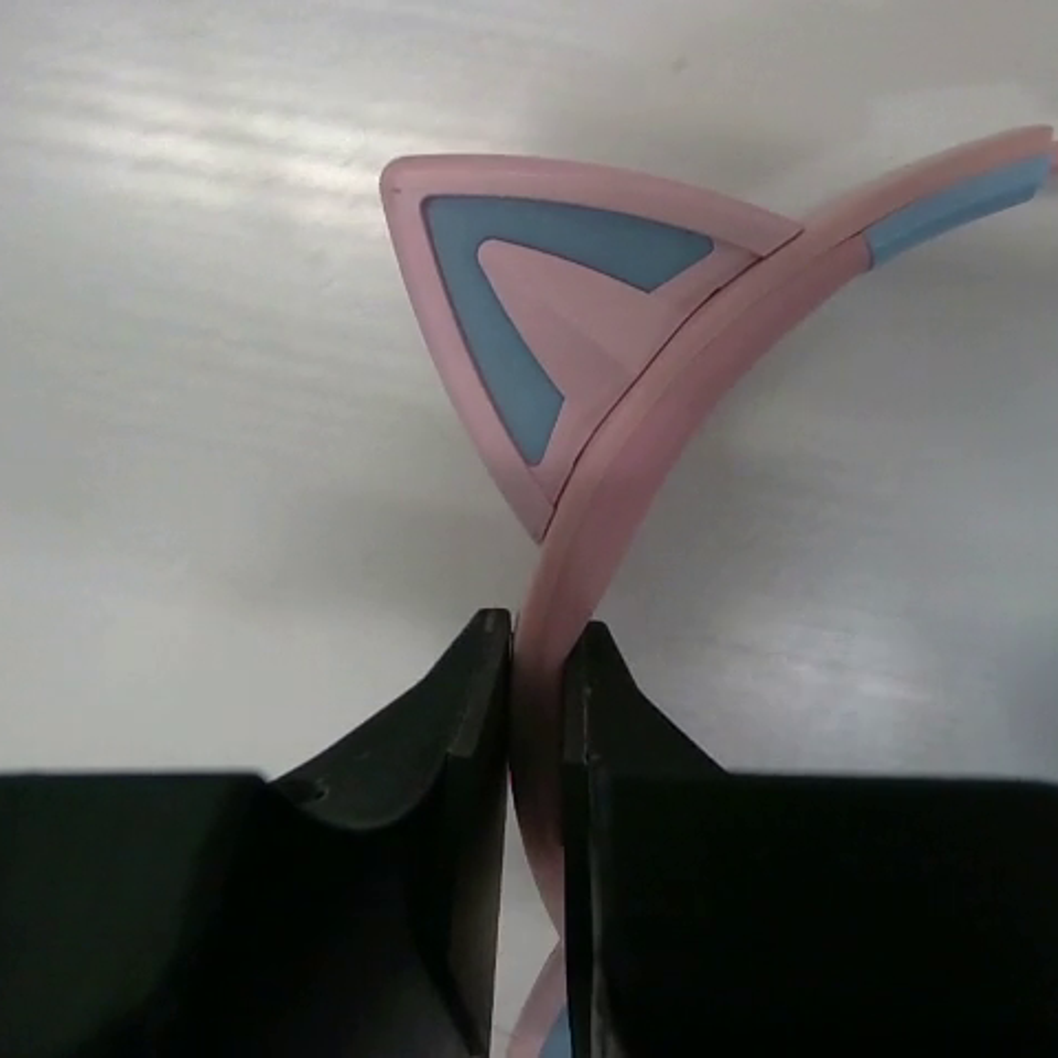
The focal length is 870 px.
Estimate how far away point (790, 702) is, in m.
0.18
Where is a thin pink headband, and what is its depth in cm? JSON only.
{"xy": [591, 298], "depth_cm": 11.4}
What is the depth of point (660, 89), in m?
0.14
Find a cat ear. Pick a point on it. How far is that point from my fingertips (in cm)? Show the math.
Where the fingertips would meet: pixel (539, 634), depth ~ 14.9 cm
Cat ear: pixel (554, 274), depth ~ 11.3 cm
Forward = object depth - fingertip depth = 11.3 - 14.9 = -3.6 cm
Right of the fingertips ~ 0.3 cm
Down from the fingertips ~ -5.1 cm
Distance = sqrt(forward**2 + right**2 + down**2) = sqrt((-3.6)**2 + 0.3**2 + (-5.1)**2) = 6.2 cm
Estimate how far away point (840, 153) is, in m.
0.14
